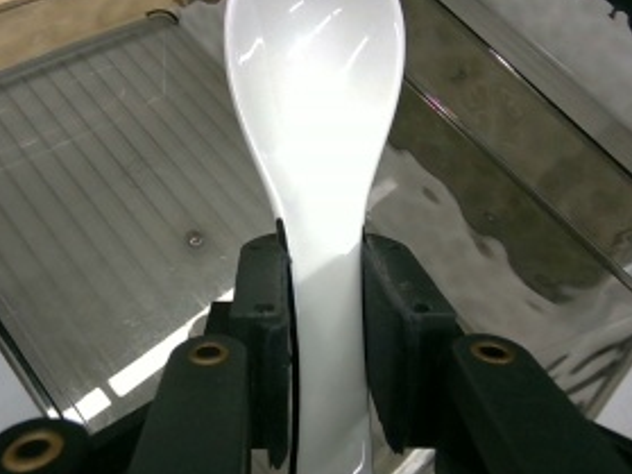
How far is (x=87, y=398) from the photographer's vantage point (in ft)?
0.56

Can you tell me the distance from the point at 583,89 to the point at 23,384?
0.35 m

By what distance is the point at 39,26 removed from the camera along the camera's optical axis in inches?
8.78

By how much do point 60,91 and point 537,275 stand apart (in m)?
0.25

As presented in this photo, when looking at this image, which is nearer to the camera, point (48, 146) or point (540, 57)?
point (48, 146)

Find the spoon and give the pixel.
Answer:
[313,105]

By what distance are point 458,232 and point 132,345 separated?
0.16 meters

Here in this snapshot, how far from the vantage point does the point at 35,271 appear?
0.18 m

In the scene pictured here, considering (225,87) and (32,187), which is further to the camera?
(225,87)

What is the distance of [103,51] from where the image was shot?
0.24 metres

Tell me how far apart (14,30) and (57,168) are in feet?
0.23

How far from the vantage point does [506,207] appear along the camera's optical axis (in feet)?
0.58

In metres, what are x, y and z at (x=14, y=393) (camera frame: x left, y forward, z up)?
(0.107, 0.166, -0.056)

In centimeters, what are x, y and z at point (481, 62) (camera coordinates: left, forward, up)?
(-6.6, 20.4, 7.0)

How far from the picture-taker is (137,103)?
0.772 feet

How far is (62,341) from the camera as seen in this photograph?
0.18m

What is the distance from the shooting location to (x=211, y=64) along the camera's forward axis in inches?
10.17

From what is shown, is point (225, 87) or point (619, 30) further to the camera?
point (619, 30)
